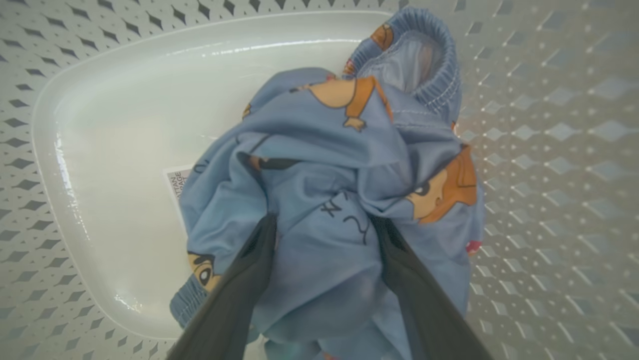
Query: Locate the sticker and estimate the distance from the camera (cm).
Result: [174, 183], 12 centimeters
